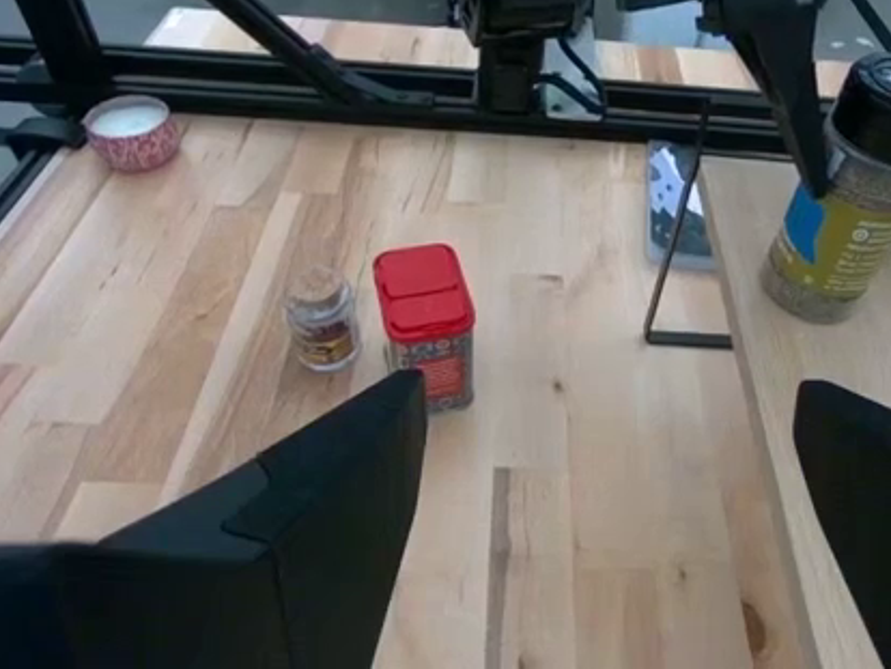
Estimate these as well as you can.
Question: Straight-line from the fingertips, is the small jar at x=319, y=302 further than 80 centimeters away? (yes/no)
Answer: No.

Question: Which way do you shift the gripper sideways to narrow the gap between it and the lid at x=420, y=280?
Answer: Left.

